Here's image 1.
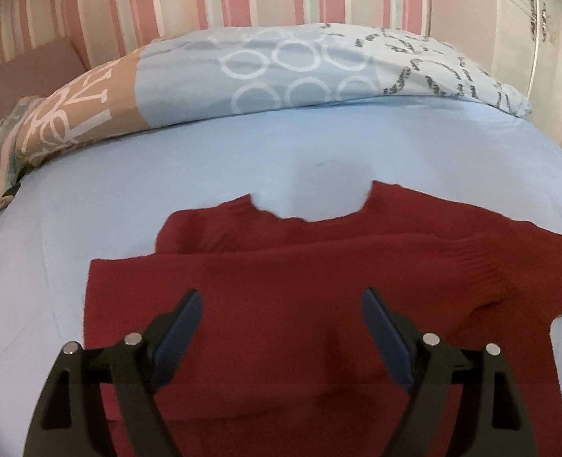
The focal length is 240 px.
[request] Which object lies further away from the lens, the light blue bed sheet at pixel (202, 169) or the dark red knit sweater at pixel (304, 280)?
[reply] the light blue bed sheet
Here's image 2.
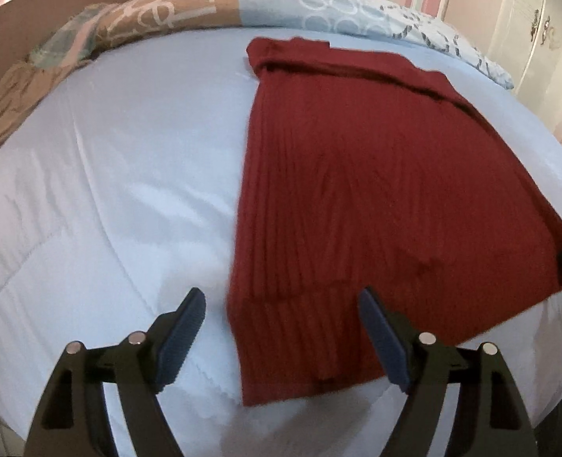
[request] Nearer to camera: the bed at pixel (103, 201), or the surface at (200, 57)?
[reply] the bed at pixel (103, 201)
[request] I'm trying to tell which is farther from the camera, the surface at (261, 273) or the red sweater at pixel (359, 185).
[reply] the red sweater at pixel (359, 185)
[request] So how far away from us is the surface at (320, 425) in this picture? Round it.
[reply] approximately 10 cm
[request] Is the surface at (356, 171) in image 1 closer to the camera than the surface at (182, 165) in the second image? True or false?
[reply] false
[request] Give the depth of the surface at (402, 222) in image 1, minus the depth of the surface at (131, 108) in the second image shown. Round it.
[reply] -4 cm
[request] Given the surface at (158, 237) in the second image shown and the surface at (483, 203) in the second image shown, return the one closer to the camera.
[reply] the surface at (158, 237) in the second image shown
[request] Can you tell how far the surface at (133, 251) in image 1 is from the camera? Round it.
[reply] approximately 23 cm
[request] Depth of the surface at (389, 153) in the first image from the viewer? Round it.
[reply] approximately 31 cm
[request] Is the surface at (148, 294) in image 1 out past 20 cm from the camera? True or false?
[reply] false
